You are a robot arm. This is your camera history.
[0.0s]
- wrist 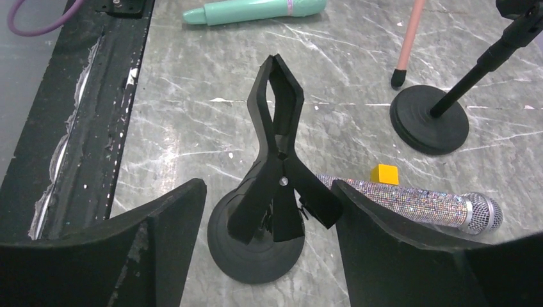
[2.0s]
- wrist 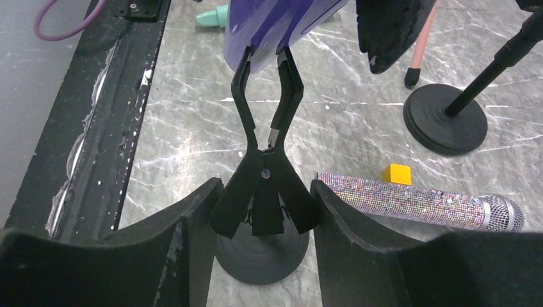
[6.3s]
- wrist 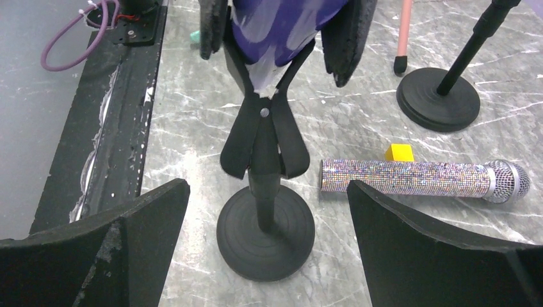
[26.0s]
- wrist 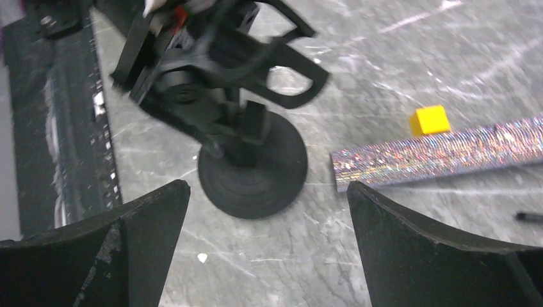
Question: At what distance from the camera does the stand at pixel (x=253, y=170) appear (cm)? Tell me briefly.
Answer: 28.2 cm or so.

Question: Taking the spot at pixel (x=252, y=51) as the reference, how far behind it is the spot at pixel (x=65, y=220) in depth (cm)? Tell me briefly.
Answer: About 17.8 cm further away.

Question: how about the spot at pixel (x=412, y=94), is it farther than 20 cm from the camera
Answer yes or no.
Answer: Yes.

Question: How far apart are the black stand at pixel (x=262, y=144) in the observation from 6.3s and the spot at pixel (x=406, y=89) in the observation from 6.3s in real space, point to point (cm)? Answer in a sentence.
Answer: I get 33.3 cm.

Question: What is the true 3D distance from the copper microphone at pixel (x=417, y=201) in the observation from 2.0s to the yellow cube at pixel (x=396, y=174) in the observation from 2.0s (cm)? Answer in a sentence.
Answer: It's about 4.1 cm.

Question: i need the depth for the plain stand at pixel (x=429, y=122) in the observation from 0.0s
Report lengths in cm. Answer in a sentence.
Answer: That's 39.4 cm.

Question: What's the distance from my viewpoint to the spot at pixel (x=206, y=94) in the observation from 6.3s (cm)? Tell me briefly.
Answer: 42.8 cm, roughly.

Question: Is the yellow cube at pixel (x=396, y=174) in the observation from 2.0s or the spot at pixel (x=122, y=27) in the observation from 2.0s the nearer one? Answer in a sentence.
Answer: The nearer one is the yellow cube at pixel (x=396, y=174) in the observation from 2.0s.

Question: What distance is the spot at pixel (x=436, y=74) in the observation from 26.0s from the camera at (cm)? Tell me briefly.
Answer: Around 29.5 cm.

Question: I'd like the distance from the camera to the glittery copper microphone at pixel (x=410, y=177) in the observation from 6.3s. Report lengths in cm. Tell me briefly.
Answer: 31.0 cm from the camera.

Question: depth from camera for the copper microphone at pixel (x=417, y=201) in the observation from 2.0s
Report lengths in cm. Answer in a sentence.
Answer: I'd say 30.3 cm.

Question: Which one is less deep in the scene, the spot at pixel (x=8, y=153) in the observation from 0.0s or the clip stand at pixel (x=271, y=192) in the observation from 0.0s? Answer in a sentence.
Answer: The clip stand at pixel (x=271, y=192) in the observation from 0.0s is closest.

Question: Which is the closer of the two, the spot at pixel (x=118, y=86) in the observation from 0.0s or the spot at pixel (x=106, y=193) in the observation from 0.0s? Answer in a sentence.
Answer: The spot at pixel (x=106, y=193) in the observation from 0.0s is in front.

